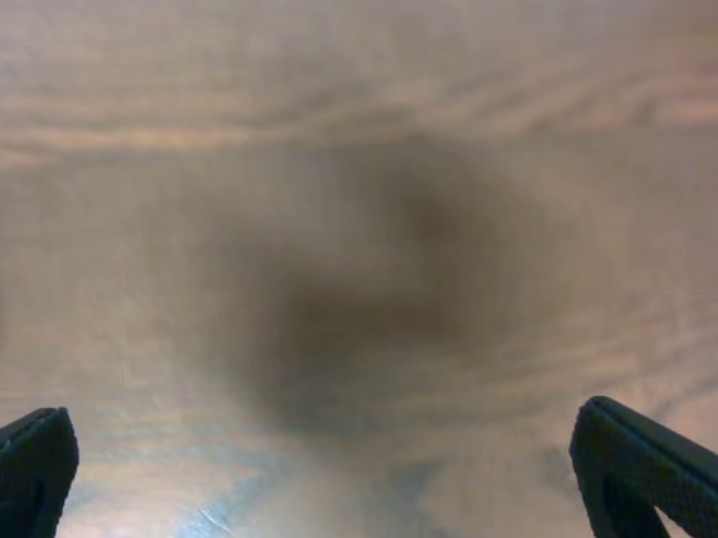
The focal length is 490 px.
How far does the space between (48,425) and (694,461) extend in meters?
0.10

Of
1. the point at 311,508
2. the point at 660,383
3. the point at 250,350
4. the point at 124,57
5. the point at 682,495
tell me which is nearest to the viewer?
the point at 682,495

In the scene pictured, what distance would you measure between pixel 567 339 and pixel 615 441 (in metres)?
0.19

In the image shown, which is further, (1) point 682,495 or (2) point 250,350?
(2) point 250,350

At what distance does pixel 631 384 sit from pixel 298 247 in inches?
7.16

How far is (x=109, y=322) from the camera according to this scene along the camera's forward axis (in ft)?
0.77

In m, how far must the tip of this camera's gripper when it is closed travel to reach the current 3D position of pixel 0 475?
0.05

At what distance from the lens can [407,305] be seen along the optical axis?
0.26m

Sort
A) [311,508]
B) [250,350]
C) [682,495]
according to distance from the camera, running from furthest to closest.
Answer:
[250,350] > [311,508] > [682,495]

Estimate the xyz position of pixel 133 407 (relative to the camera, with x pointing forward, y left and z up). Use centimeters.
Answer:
(22.0, 10.7, -6.6)

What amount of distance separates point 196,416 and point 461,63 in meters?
0.27

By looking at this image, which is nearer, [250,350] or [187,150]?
[250,350]

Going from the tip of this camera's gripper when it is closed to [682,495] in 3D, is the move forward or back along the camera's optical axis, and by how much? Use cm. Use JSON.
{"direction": "back", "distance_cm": 2.3}

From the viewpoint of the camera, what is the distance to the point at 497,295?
0.871 ft

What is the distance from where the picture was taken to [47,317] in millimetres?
230

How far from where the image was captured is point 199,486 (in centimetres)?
21.1

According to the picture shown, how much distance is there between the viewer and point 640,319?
27.0cm

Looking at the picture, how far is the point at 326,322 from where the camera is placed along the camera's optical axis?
9.77 inches

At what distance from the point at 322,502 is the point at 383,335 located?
0.08 metres

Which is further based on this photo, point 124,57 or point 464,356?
point 124,57

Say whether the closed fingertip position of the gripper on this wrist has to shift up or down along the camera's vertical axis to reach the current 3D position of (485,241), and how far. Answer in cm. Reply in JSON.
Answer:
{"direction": "up", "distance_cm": 5.0}

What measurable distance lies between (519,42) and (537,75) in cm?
3.0

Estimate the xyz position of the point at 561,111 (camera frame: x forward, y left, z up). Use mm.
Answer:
(320, -127, 100)

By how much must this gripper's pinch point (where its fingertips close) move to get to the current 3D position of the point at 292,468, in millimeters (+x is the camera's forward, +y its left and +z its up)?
(125, 20, -57)

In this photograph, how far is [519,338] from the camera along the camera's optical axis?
258 mm

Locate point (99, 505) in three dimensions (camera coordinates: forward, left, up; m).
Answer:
(0.203, 0.115, -0.105)

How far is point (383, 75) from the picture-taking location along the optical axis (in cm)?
31.5
